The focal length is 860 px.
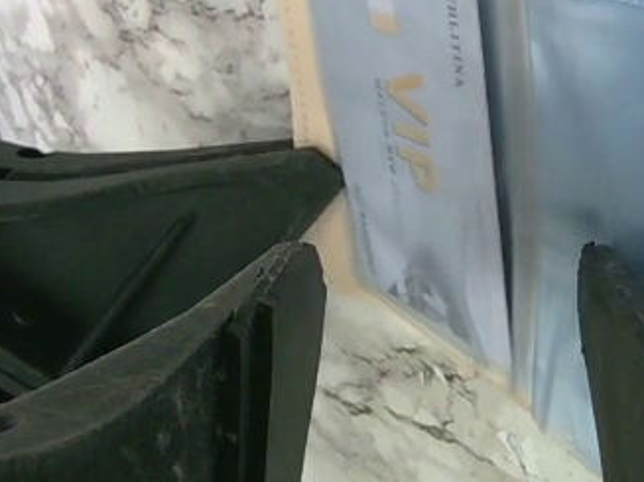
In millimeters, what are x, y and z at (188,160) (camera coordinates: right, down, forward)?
(-32, -20, 216)

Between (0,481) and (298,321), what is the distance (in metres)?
0.08

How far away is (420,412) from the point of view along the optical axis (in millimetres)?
235

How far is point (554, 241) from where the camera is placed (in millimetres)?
154

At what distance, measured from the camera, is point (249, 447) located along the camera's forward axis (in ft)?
0.36

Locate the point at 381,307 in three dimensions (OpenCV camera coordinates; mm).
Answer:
(16, 17, 227)

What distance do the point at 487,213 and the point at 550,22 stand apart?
0.04 meters

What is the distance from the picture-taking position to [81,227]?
21.4 cm

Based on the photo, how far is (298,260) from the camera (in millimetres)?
138

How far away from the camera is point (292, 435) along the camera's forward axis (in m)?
0.13

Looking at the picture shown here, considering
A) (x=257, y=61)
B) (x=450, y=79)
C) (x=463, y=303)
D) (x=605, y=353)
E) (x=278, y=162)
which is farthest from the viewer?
(x=257, y=61)

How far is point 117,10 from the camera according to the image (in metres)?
0.32

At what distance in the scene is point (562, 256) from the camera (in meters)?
0.15

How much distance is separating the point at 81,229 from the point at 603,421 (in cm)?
13.6

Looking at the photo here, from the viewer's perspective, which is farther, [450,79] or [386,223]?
[386,223]

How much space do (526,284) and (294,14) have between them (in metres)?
0.09

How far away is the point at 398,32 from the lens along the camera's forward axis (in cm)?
16.4

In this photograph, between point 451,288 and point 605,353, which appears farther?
point 451,288

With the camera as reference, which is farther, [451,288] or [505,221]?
[451,288]

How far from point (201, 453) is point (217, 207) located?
12.2 centimetres

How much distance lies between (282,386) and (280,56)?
0.403 ft

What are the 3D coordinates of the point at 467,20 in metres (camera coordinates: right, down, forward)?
(0.025, -0.039, 0.146)

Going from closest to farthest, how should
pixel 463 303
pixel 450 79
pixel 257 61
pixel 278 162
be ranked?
pixel 450 79 → pixel 463 303 → pixel 278 162 → pixel 257 61
